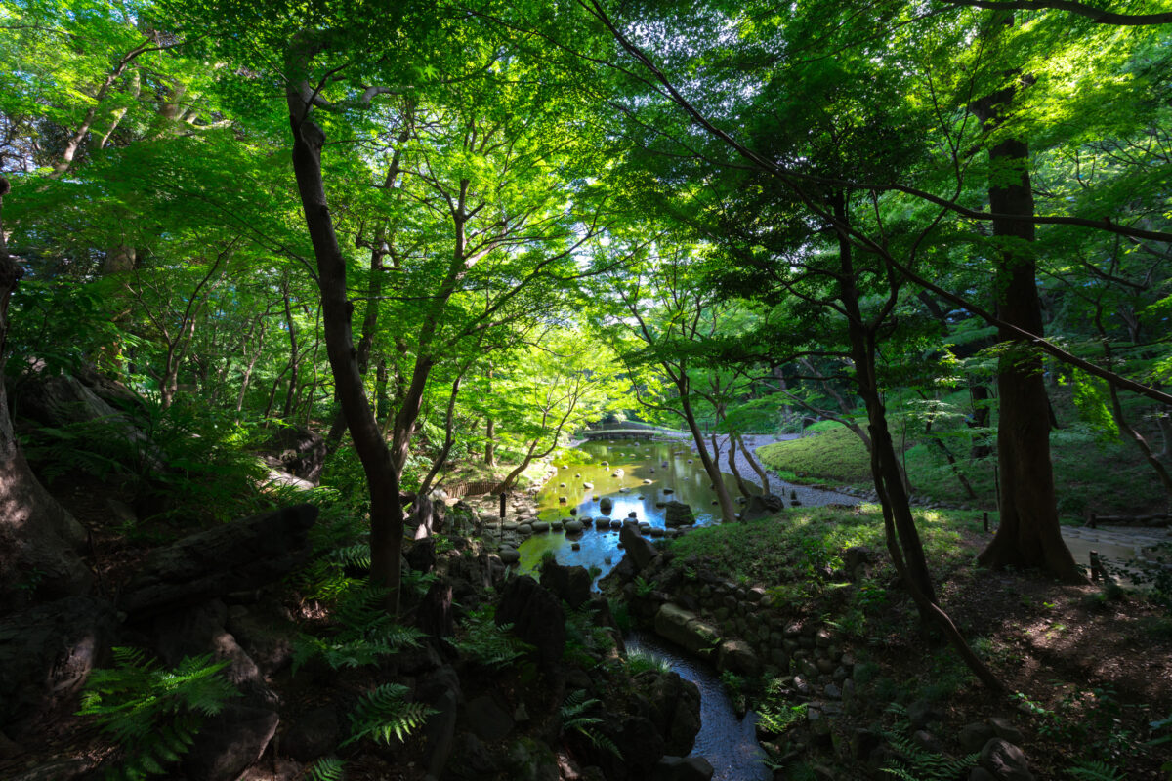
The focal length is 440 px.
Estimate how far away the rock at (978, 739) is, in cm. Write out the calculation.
Endpoints: (957, 736), (993, 736)
Physical size ≈ 32.5 cm
Size in pixels = 993 - 957 = 36 px
Depth = focal length · physical size / size in pixels = 440 · 32.5 / 36 = 397.2 cm
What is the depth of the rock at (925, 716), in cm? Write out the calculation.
Endpoints: (911, 724), (942, 709)
Physical size ≈ 34.3 cm
Size in pixels = √((942 - 911)² + (724 - 709)²) = 34 px
Depth = focal length · physical size / size in pixels = 440 · 34.3 / 34 = 443.9 cm
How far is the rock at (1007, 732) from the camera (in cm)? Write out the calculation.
Endpoints: (988, 719), (1023, 741)
Physical size ≈ 36.4 cm
Size in pixels = √((1023 - 988)² + (741 - 719)²) = 41 px
Depth = focal length · physical size / size in pixels = 440 · 36.4 / 41 = 390.6 cm
